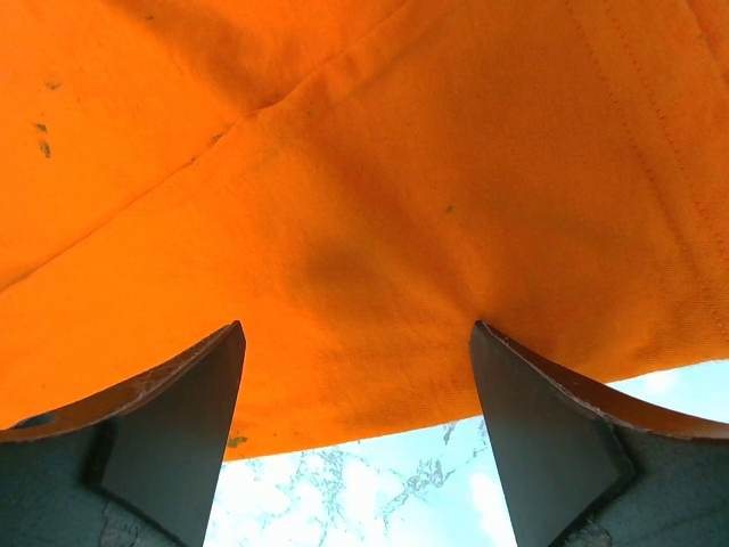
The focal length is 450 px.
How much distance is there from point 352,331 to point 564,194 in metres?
0.084

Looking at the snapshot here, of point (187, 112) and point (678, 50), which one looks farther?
point (187, 112)

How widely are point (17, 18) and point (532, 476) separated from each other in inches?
9.54

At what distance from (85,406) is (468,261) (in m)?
0.110

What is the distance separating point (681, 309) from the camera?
125 mm

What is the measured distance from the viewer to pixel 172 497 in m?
0.094

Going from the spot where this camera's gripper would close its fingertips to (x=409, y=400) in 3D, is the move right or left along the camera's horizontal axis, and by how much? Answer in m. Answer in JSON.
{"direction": "right", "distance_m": 0.020}

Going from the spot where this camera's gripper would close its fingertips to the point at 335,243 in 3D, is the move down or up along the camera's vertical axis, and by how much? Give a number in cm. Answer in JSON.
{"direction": "up", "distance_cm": 3.2}

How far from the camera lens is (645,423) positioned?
0.070m

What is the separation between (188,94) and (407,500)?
184 millimetres

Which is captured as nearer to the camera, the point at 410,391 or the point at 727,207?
the point at 727,207

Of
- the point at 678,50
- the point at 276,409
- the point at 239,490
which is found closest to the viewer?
the point at 678,50

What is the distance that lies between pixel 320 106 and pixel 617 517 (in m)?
0.131

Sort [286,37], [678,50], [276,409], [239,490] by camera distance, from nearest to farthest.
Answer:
[678,50] < [286,37] < [276,409] < [239,490]

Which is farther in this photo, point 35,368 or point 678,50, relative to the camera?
point 35,368

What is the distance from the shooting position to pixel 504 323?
14.6 centimetres

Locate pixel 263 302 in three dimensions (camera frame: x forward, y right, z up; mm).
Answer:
(177, -39, -11)

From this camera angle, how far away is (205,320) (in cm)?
19.1

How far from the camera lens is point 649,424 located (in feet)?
0.227

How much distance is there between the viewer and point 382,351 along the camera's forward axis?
0.164 meters

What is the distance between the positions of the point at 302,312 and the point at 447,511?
0.102 meters

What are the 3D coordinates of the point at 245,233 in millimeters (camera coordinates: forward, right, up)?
(170, -45, 16)

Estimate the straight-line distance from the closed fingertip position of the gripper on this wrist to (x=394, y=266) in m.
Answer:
0.027

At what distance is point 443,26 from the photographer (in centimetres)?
12.5

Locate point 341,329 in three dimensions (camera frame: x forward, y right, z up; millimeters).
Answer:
(166, -8, -21)

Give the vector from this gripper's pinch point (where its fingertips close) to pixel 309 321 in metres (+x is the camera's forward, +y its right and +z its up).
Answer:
(0.021, -0.018, 0.003)

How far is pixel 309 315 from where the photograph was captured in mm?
169
